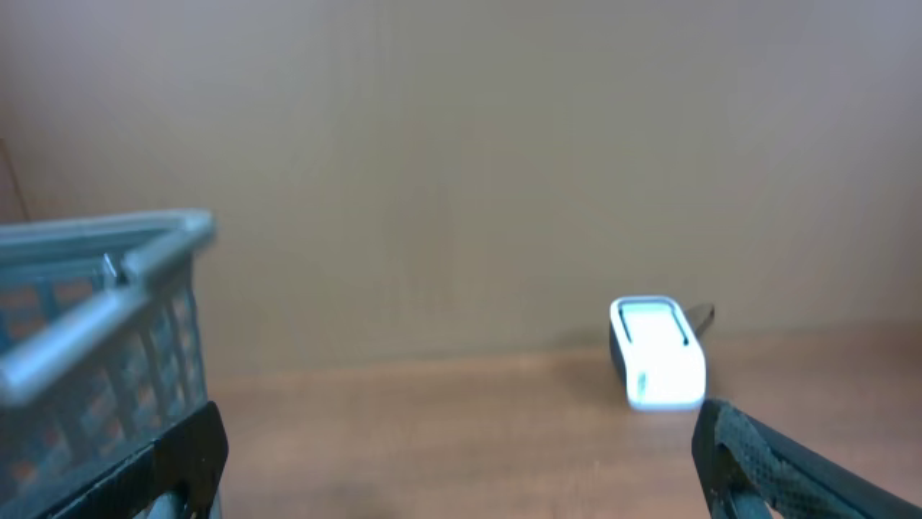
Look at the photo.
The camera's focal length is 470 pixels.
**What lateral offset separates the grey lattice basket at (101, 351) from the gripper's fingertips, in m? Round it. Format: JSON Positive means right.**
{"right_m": -0.14}

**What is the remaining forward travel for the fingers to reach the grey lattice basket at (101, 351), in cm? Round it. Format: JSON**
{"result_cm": 7}

